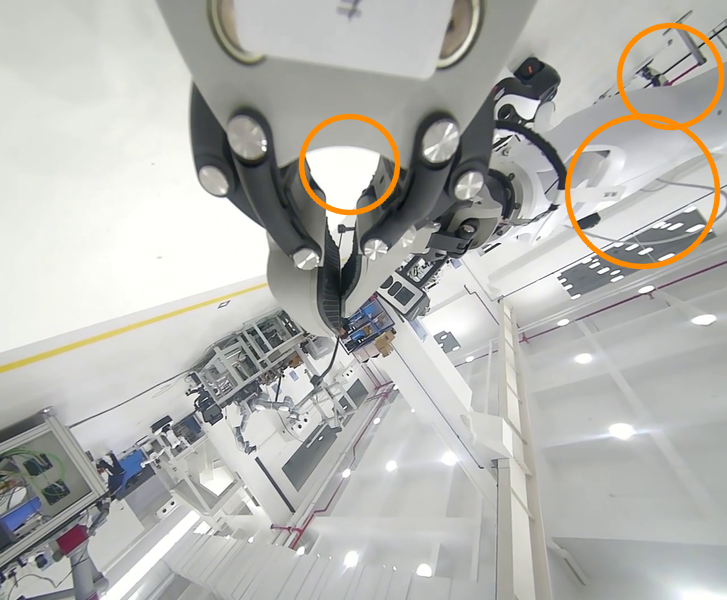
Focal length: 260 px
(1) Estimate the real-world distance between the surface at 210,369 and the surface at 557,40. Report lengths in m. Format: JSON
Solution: {"result_m": 5.32}
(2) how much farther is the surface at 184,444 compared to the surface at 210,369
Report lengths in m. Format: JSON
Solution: {"result_m": 1.54}
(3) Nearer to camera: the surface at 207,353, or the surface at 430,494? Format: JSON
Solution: {"result": "surface at 207,353"}
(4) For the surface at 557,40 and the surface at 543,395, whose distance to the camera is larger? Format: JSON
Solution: {"result": "surface at 543,395"}
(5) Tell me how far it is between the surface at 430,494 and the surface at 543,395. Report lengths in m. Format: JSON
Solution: {"result_m": 3.41}
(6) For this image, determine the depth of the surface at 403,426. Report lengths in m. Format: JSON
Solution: {"result_m": 6.99}
